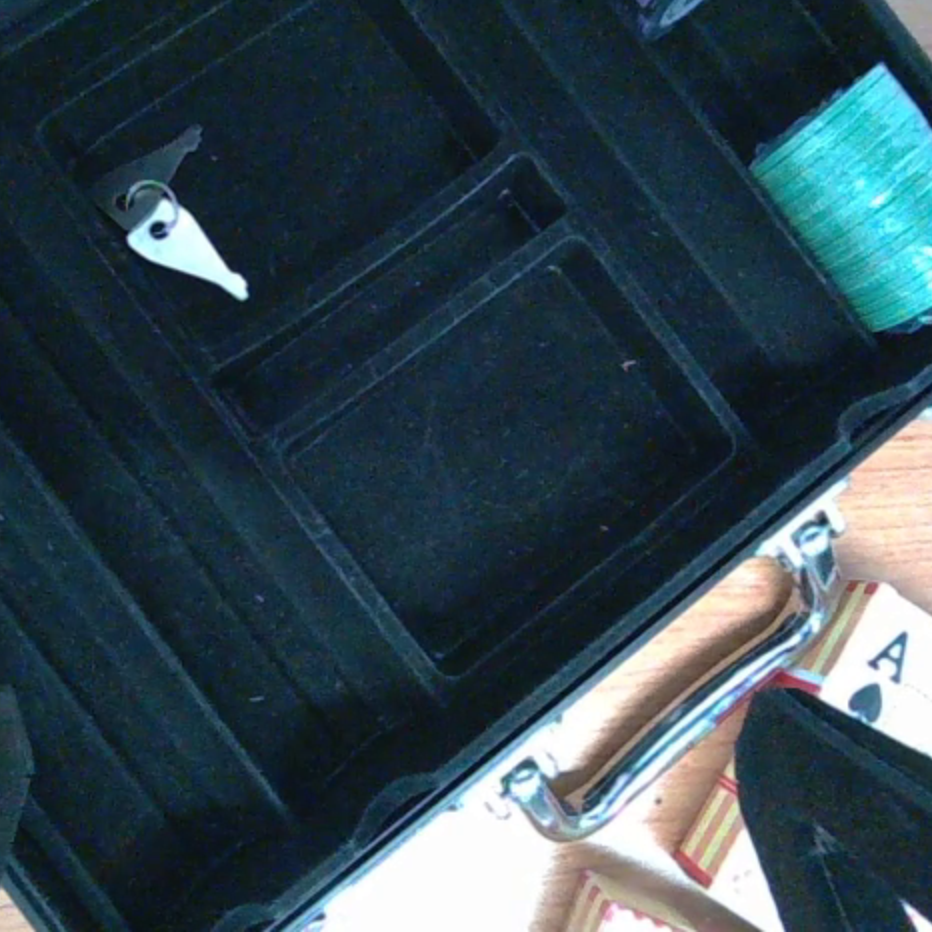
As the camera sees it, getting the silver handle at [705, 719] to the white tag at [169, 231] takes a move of 139 mm left, 127 mm up and 1 mm forward.
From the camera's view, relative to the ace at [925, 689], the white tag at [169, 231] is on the left.
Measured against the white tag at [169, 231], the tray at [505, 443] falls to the right in the image.
